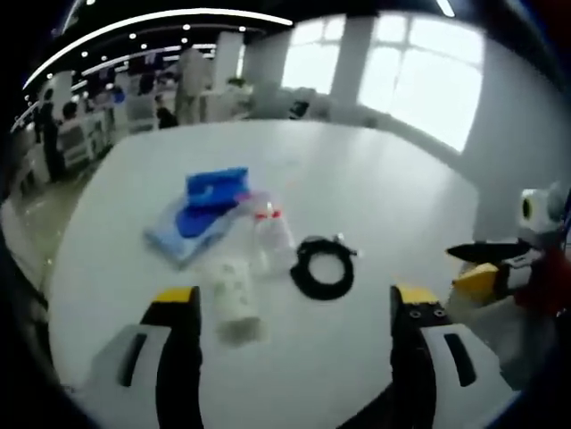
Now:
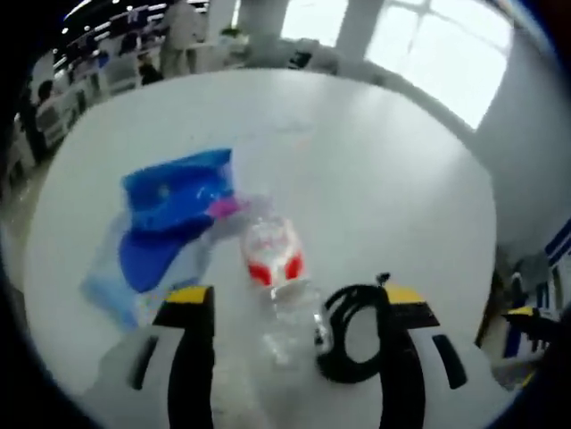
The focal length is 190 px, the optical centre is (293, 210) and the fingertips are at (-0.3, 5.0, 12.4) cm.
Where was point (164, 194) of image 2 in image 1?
[208, 188]
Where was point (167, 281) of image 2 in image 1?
[206, 233]
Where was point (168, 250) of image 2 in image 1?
[207, 218]
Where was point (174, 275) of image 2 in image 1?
[210, 231]
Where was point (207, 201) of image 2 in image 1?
[234, 193]
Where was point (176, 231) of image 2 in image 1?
[213, 207]
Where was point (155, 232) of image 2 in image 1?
[202, 207]
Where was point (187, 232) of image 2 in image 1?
[221, 209]
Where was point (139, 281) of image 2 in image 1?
[189, 232]
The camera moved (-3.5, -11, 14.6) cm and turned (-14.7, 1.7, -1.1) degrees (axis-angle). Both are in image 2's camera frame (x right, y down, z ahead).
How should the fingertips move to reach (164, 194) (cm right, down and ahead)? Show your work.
Same point in image 1: (208, 188)
Lens distortion: significant, but it mostly cancels in the depth
With the camera's turn undone = (208, 188) rotated by (14.7, -1.7, 1.1) degrees = (196, 133)
Shift in y = 133 - 194 = -61 px
Pixels from centre = 133 - 210 = -77 px
Depth = (focal length * move down - pixels from centre * move ahead) / shift = (190 * (-11) - (-77) * 14.6) / (-61) = (-2090 - (-1124.2)) / (-61) = -965.8 / (-61) = 15.8 cm
Right of the camera ≈ -12.8 cm
Down from the camera ≈ -1.6 cm
From the fingertips = (right, down, depth) - fingertips = (-12.8, -1.6, 15.8) - (-0.3, 5.0, 12.4) = (-12.5, -6.6, 3.4) cm
Would closing now pinch that exact spot? no
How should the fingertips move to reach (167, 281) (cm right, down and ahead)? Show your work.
Same point in image 1: (206, 233)
Lens distortion: too large to triangulate
Estimated depth ≈ 14.4 cm
Right of the camera ≈ -12.1 cm
Down from the camera ≈ 6.8 cm
From the fingertips = (right, down, depth) - fingertips = (-12.1, 6.8, 14.4) - (-0.3, 5.0, 12.4) = (-11.8, 1.8, 2.0) cm
Would closing now pinch that exact spot? no
